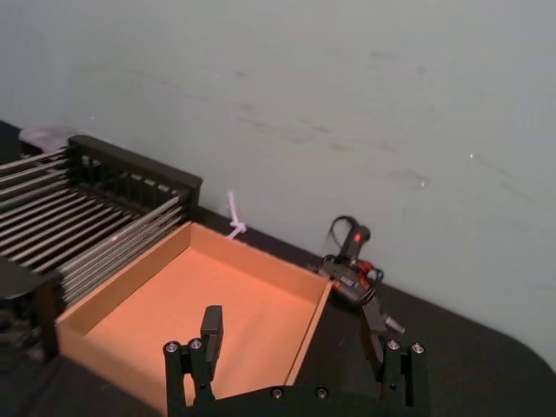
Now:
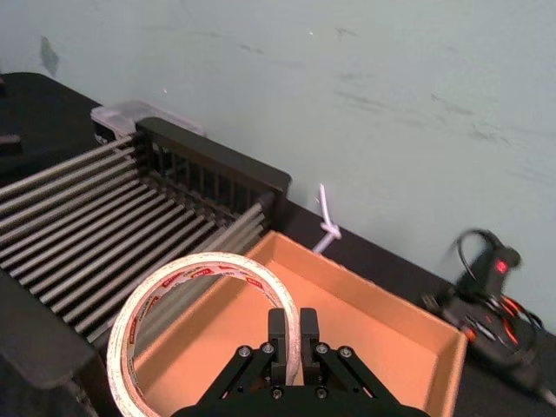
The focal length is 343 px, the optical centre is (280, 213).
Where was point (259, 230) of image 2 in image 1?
[176, 220]
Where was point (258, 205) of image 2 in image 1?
[176, 198]
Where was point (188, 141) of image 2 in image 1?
[116, 153]
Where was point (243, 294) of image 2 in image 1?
[164, 269]
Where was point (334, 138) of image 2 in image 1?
[238, 153]
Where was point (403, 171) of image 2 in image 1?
[289, 176]
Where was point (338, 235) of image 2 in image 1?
[243, 229]
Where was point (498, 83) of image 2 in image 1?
[340, 111]
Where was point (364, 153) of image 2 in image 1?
[260, 163]
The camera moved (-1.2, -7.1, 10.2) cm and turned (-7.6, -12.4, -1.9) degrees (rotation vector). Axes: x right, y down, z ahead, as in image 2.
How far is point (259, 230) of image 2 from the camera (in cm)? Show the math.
Same point in image 1: (176, 220)
Lens distortion: small
Without the rotation = (176, 220) rotated by (7.6, 12.4, 1.9) degrees = (253, 173)
Shift in y = 173 - 230 = -57 px
Pixels from centre = 173 - 213 = -40 px
Depth = (focal length · move down - pixels from centre · move ahead) / shift = (343 · (-7.1) - (-40) · 10.2) / (-57) = (-2435.3 - (-408)) / (-57) = -2027.3 / (-57) = 35.6 cm
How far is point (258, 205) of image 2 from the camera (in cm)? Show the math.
Same point in image 1: (176, 198)
Lens distortion: small
Without the rotation = (176, 198) rotated by (7.6, 12.4, 1.9) degrees = (254, 151)
Shift in y = 151 - 205 = -54 px
Pixels from centre = 151 - 213 = -62 px
Depth = (focal length · move down - pixels from centre · move ahead) / shift = (343 · (-7.1) - (-62) · 10.2) / (-54) = (-2435.3 - (-632.4)) / (-54) = -1802.9 / (-54) = 33.4 cm
